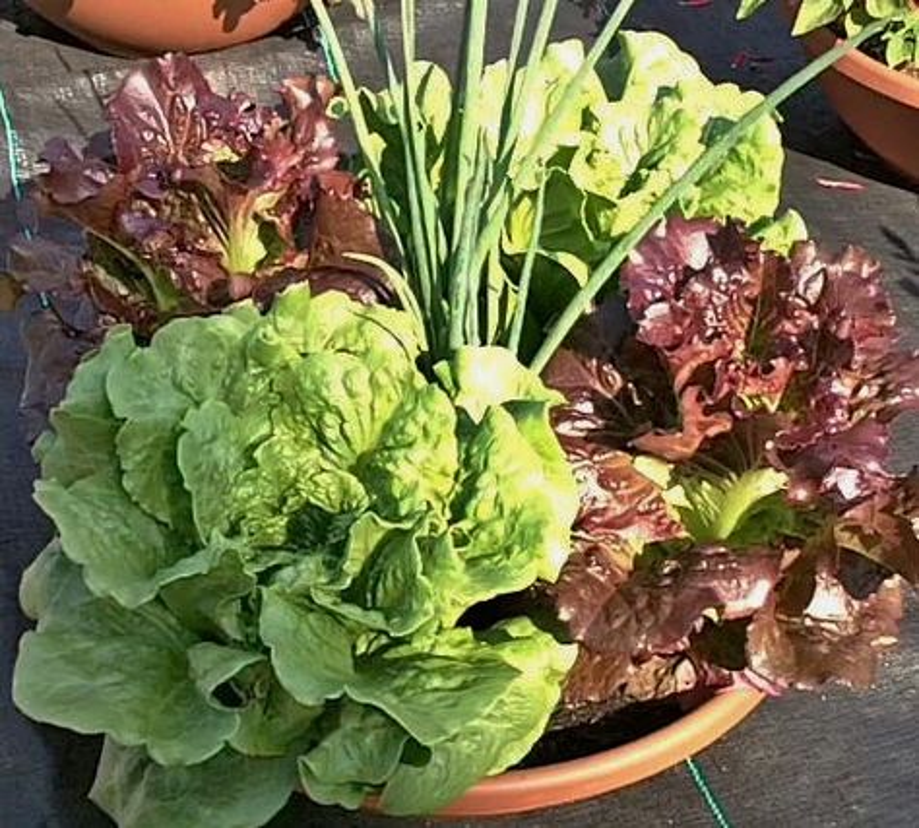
Query: How far is the curly red lettuce at (x=210, y=196) from where the picture was taken? Reply in plain English.
Result: The depth at the curly red lettuce at (x=210, y=196) is 4.4 feet.
Query: Quick one: depth of the green butterhead lettuce at (x=293, y=563)? Reply in plain English.
Result: The green butterhead lettuce at (x=293, y=563) appears at a camera distance of 3.9 feet.
Query: From the curly red lettuce at (x=210, y=196), how far is the green butterhead lettuce at (x=293, y=563)? Reply in plain English.
Result: The direct distance between the curly red lettuce at (x=210, y=196) and the green butterhead lettuce at (x=293, y=563) works out to 0.8 feet.
Query: How far is the broad green leaf at (x=121, y=681) from me, looking through this camera? Reply in plain English.
Result: The broad green leaf at (x=121, y=681) sits 3.9 feet from the camera.
Query: In the actual world, the broad green leaf at (x=121, y=681) is how far from the plant stem at (x=683, y=191)? Reply in plain English.
Result: The distance separating the broad green leaf at (x=121, y=681) and the plant stem at (x=683, y=191) is roughly 1.2 feet.
Query: Pixel (x=150, y=171) and the terracotta planter at (x=605, y=764): distance? Reply in plain English.
Result: Between pixel (x=150, y=171) and the terracotta planter at (x=605, y=764), the distance is 1.4 feet.
Query: So how far is pixel (x=204, y=379) from pixel (x=826, y=322)? Reply in plain English.
Result: Taking depth into account, pixel (x=204, y=379) and pixel (x=826, y=322) are 1.1 feet apart.
